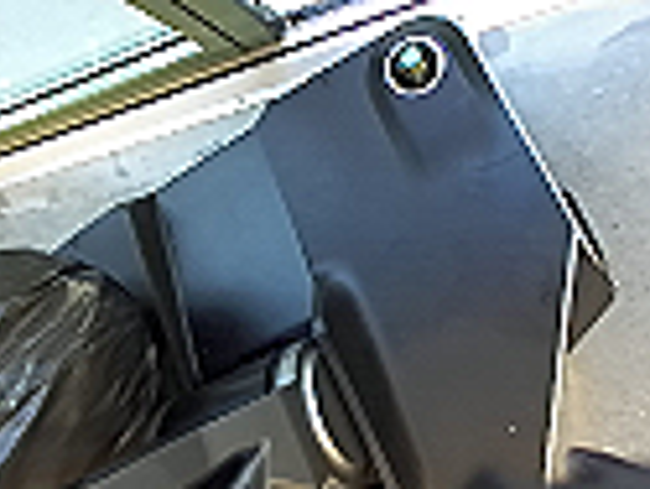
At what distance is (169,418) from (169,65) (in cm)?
62.1

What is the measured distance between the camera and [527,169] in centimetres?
38.0

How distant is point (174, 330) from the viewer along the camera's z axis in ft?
1.767

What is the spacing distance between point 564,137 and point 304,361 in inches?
19.12

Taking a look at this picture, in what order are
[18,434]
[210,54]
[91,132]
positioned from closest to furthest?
[18,434]
[210,54]
[91,132]

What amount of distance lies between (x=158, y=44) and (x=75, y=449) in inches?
26.80

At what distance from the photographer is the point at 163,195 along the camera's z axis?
1.982 ft

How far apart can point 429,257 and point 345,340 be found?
0.106m

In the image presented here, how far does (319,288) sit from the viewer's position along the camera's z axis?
450mm

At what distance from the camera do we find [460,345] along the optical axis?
0.389 m

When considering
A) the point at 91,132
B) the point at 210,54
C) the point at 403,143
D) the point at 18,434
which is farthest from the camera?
the point at 91,132

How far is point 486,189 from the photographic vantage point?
0.394 m

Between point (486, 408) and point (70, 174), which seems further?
point (70, 174)

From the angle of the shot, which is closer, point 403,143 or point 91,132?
point 403,143

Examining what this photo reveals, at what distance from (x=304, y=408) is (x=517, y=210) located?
0.234 meters

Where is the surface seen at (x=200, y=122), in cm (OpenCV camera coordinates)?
(-21.6, -21.3, 83.3)

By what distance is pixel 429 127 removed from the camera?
1.372 feet

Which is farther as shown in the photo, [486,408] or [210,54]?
[210,54]

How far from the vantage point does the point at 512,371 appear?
369mm

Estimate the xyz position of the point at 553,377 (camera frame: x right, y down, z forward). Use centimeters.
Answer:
(17.9, 10.4, 35.5)

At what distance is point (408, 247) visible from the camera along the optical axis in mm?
420

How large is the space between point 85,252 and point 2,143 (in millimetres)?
617

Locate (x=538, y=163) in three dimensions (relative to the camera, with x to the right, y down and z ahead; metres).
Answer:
(0.176, -0.067, 0.376)
